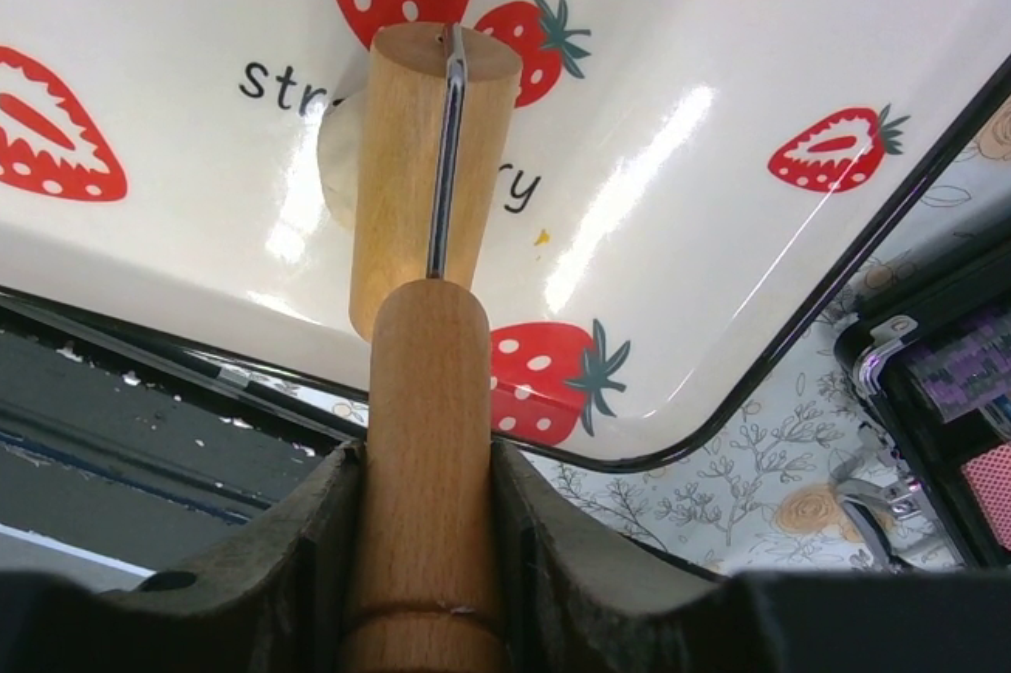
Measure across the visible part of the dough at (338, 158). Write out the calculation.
Real size ~ 4.1 cm
Edges: (333, 218), (343, 101)
Size in the image = sqrt((343 - 333)**2 + (218 - 101)**2) = 117 px
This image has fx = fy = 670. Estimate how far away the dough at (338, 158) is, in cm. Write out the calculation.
Distance = focal length * real size / size in the image = 670 * 4.1 / 117 = 23.5 cm
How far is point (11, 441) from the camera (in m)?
0.30
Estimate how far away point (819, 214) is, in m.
0.25
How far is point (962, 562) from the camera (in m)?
0.34
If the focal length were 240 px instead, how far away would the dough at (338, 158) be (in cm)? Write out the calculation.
Distance = focal length * real size / size in the image = 240 * 4.1 / 117 = 8.4 cm
